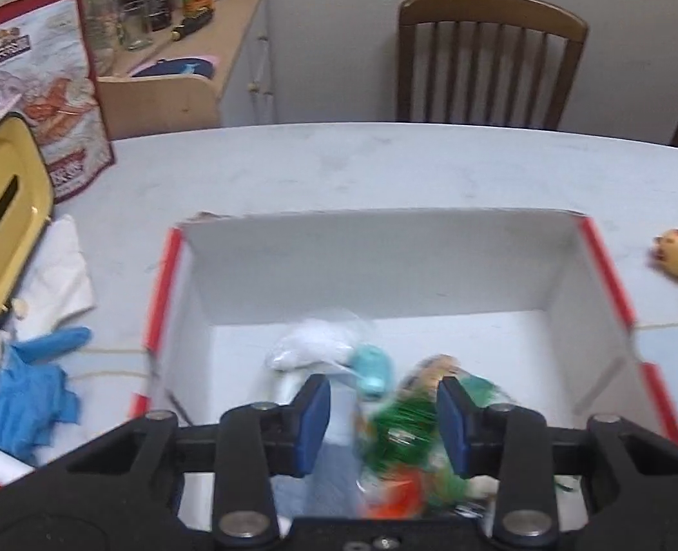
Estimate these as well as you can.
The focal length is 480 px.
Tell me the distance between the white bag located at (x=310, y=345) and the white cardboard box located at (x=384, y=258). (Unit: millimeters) 75 mm
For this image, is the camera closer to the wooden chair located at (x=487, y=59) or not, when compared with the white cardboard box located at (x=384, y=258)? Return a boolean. false
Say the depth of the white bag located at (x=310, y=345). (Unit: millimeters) 294 mm
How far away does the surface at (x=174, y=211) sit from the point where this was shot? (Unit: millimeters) 449 mm
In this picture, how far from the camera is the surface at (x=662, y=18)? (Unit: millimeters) 930 mm
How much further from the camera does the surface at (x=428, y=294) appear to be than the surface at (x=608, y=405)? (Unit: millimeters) 89 mm
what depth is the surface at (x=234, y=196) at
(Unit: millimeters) 460 mm
